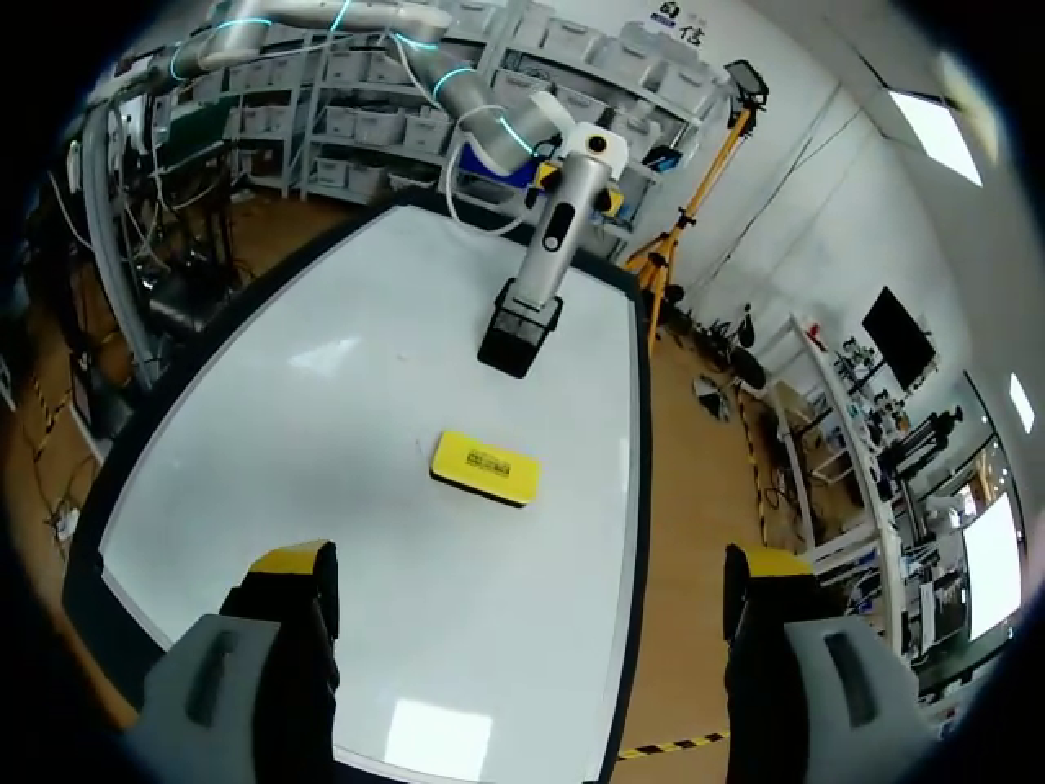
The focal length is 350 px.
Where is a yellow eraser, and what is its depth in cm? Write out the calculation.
Pixel: (484, 469)
Opposite edges: (436, 452), (535, 486)
Apparent span = sqrt((535 - 436)^2 + (486 - 452)^2) = 105 px
Physical span: about 10.6 cm
Depth = focal length * physical span / apparent span = 350 * 10.6 / 105 = 35.3 cm
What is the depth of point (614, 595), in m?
0.325
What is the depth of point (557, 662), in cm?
26.2
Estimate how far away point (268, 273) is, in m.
0.415
